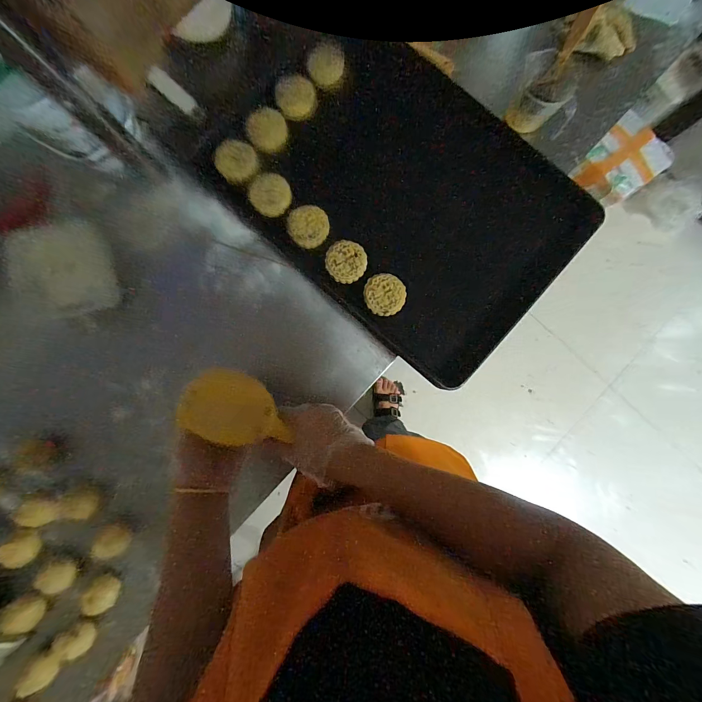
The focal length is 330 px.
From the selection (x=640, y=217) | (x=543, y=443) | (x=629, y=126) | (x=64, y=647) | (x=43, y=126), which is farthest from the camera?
(x=640, y=217)

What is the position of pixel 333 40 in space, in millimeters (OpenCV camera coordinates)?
(-28, -496, 526)

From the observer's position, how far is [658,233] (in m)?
1.588

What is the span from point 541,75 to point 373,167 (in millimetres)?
315

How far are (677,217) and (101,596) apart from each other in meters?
2.274

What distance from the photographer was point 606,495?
1.449 meters

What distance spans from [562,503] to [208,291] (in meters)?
1.651

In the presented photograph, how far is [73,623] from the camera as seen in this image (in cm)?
56.9

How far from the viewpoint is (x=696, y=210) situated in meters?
1.323

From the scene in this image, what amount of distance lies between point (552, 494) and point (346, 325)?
4.576 ft

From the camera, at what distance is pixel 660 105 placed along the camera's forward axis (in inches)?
43.19

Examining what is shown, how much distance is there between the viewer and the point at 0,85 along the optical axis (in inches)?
17.24

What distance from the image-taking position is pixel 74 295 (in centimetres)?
57.1

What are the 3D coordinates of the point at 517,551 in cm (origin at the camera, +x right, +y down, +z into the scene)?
(16.1, 19.5, 32.0)

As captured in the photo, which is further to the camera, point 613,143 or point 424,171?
point 613,143

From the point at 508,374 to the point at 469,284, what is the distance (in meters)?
1.084

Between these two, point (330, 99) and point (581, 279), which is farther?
point (581, 279)

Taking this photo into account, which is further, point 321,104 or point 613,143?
point 613,143

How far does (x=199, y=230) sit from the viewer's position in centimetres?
57.9

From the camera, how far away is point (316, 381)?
607 millimetres

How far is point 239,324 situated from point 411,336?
30.9 centimetres

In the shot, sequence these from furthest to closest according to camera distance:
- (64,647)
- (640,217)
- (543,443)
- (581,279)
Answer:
(581,279), (640,217), (543,443), (64,647)

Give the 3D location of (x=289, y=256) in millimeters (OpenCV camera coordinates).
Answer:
(-109, -169, 590)
